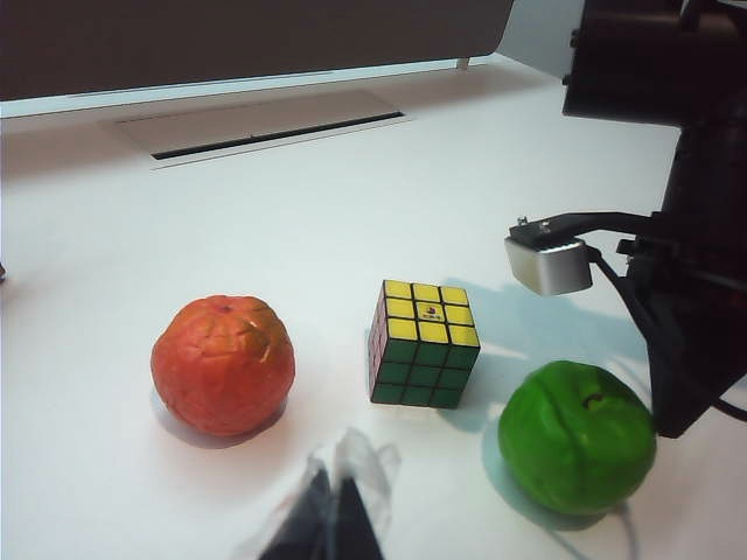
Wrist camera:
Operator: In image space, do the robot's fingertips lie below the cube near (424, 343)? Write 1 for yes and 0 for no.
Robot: 1
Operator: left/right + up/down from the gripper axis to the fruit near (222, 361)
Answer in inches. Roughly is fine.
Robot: left by 3 inches / down by 3 inches
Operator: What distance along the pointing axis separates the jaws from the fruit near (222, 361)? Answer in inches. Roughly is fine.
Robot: ~6 inches
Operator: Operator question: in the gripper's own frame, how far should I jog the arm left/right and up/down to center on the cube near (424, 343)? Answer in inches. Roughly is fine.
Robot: right by 1 inch / down by 4 inches
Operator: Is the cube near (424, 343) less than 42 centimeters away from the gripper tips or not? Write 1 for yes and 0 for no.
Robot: 1
